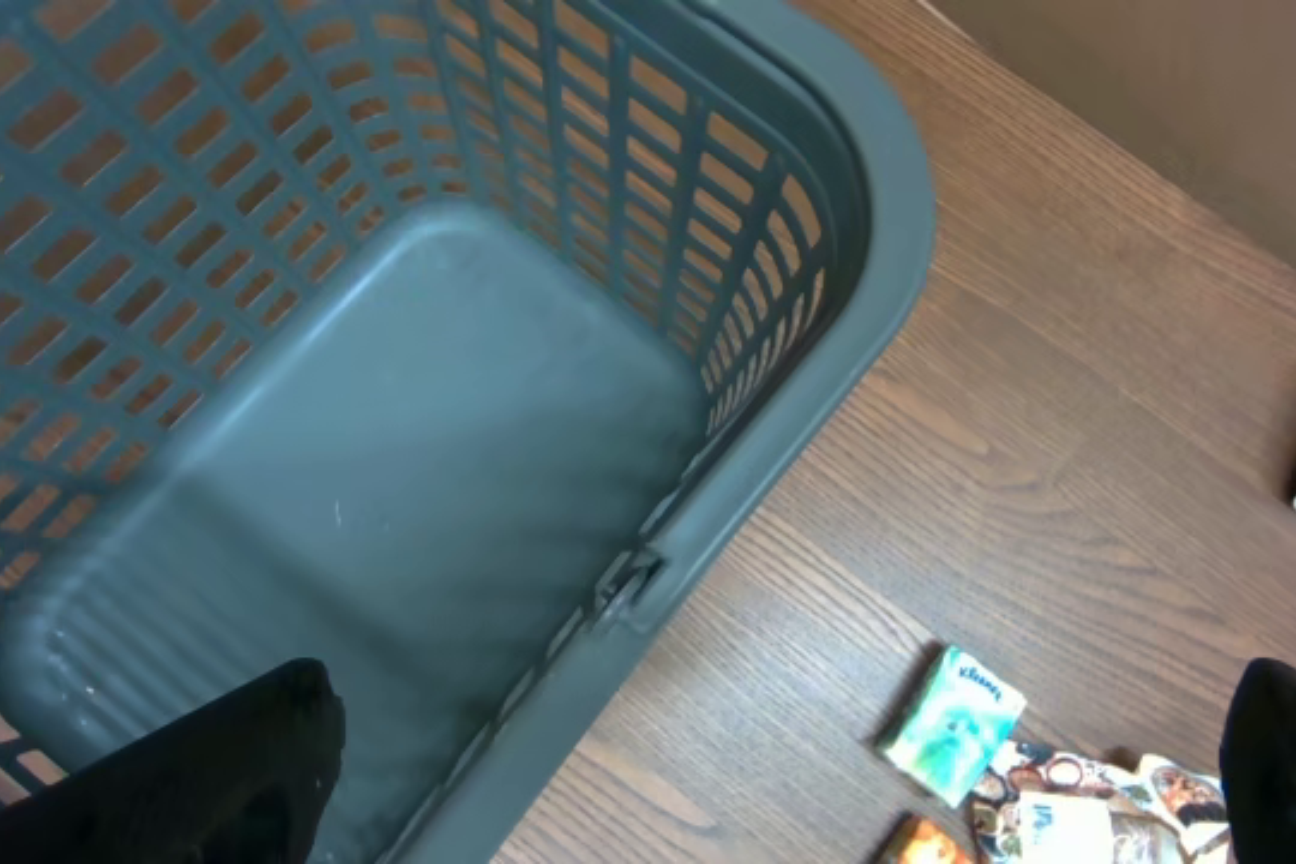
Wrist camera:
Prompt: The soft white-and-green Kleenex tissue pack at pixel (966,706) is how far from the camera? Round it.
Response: About 45 cm.

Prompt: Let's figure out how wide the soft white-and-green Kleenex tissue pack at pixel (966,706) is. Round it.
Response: I'd estimate 5 cm.

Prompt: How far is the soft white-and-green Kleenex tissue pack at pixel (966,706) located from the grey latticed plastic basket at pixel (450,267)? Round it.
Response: About 40 cm.

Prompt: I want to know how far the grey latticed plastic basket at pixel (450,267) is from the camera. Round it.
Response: 47 cm.

